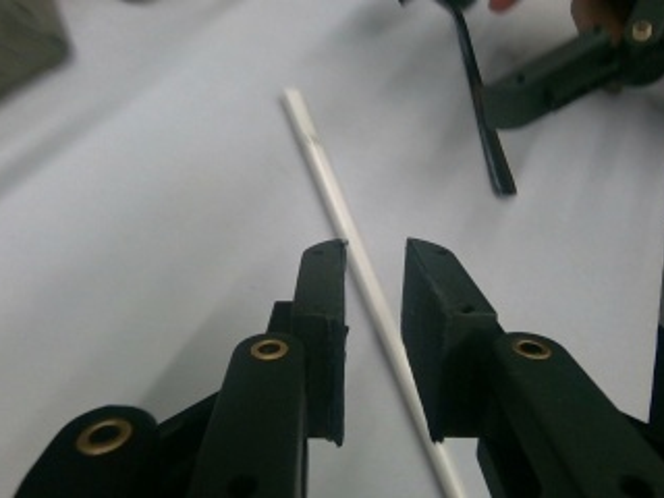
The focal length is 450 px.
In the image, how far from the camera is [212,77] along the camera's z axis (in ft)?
0.641

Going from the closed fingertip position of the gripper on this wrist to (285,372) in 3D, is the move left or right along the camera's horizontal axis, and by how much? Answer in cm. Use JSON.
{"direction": "left", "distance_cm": 1.7}

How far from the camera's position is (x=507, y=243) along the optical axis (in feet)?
0.597

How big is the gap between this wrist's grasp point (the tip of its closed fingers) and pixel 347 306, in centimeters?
4.3

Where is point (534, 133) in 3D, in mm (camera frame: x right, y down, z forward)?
(99, -56, 220)

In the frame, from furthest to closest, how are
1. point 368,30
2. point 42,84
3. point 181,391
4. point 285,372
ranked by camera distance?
1. point 368,30
2. point 42,84
3. point 181,391
4. point 285,372

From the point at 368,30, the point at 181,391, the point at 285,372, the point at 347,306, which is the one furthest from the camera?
the point at 368,30

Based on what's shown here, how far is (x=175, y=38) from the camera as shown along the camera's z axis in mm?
203

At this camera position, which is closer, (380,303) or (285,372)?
(285,372)

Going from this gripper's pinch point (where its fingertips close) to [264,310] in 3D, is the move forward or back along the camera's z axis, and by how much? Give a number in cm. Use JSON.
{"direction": "forward", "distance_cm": 3.4}

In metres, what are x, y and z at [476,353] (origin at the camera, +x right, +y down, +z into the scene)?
(0.021, 0.016, 0.067)

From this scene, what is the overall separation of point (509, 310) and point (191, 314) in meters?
0.113

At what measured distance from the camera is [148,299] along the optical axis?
0.466ft

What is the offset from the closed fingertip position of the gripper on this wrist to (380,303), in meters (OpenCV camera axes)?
(0.007, 0.012, 0.044)

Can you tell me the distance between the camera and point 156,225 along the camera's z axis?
15.5 cm

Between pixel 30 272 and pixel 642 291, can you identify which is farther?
pixel 642 291

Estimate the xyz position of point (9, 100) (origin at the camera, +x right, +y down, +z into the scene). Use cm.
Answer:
(-12.1, -5.6, 16.8)

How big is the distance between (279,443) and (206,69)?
0.183m

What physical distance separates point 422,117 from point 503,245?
0.072 meters

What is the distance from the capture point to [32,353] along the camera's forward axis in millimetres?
128

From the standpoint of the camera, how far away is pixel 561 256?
18.4 centimetres

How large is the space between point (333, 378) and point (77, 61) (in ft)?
0.596

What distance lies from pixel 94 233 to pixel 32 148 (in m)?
0.043

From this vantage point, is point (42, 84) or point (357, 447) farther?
point (42, 84)

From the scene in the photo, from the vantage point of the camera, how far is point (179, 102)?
185 mm

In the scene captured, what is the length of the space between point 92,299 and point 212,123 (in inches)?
3.31

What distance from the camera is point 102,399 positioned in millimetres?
125
